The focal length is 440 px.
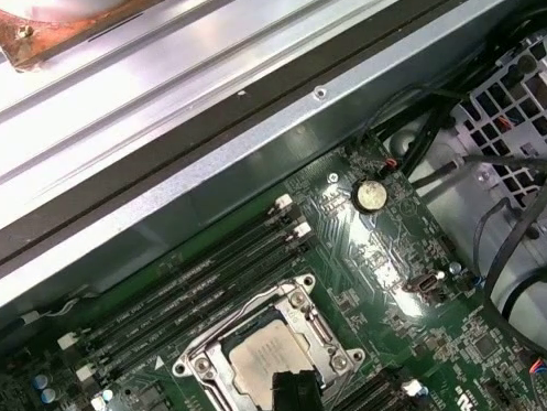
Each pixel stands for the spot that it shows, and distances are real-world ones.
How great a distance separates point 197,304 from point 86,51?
0.20 metres

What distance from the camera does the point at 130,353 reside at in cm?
25.8

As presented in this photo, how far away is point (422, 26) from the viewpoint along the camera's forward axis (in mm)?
149

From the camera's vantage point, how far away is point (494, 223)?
31.9 cm

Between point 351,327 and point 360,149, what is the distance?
119 millimetres

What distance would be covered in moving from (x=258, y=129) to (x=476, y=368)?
23.8 cm

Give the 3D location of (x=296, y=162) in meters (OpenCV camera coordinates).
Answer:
(0.014, -0.026, 0.272)

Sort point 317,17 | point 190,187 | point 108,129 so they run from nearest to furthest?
point 190,187
point 108,129
point 317,17

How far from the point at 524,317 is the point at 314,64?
262 millimetres

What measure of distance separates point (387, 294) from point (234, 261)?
0.335 ft

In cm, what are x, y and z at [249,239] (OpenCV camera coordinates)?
(-1.5, 2.2, 27.8)

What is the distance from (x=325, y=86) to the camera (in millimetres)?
141

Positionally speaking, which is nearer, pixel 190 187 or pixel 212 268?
pixel 190 187

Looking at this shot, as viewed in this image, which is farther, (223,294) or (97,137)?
(97,137)

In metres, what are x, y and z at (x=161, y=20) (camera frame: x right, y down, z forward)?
(-0.084, -0.138, 0.328)

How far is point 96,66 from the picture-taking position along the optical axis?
0.32 meters

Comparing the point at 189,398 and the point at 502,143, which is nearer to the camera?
the point at 189,398

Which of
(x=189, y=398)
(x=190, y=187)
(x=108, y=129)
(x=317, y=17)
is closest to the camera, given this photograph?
(x=190, y=187)

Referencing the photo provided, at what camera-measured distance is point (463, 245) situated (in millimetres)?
311

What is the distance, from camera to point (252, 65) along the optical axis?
33.1cm

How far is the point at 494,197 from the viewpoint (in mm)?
321

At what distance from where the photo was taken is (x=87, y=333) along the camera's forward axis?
25.4 cm

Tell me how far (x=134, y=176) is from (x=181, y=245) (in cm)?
15.2
